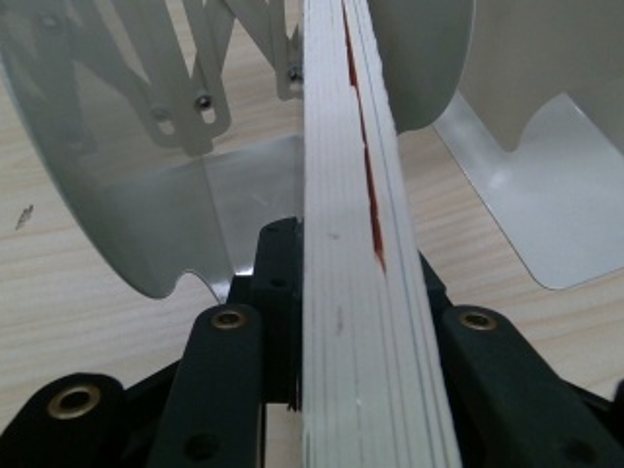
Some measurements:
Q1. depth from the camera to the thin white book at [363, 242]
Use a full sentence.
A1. Relative to the camera, the thin white book at [363, 242] sits at a depth of 7.9 centimetres.

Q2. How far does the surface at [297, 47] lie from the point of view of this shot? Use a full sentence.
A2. The distance from the camera to the surface at [297, 47] is 20.9 centimetres.

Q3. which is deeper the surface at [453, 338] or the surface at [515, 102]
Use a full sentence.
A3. Between the surface at [453, 338] and the surface at [515, 102], the one lying at greater depth is the surface at [515, 102].

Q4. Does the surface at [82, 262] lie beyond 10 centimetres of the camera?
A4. yes

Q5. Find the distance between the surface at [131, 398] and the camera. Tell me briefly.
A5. The depth at the surface at [131, 398] is 6.7 centimetres.

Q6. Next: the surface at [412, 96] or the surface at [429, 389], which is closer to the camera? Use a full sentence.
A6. Comparing the surface at [412, 96] with the surface at [429, 389], the nearer to the camera is the surface at [429, 389].

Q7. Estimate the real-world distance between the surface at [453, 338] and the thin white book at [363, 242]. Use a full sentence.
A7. The Euclidean distance from the surface at [453, 338] to the thin white book at [363, 242] measures 2.3 centimetres.

